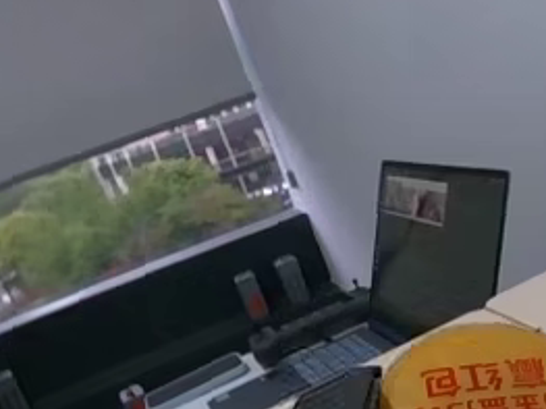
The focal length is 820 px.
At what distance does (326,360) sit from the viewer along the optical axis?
3.197 ft

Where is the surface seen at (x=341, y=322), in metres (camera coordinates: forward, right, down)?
(1.043, 0.089, 0.153)

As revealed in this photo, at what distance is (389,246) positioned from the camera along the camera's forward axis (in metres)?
1.020

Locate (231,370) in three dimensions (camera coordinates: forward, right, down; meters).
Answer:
(1.057, -0.052, 0.216)

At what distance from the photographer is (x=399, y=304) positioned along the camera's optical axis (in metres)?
0.974

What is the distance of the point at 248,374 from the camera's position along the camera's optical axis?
1.029m

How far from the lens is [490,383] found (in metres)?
0.086

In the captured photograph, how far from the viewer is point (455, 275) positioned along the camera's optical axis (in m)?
0.872

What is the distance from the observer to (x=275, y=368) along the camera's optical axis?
100.6 cm

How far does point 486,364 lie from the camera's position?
8.9 centimetres

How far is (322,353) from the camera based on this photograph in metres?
0.994
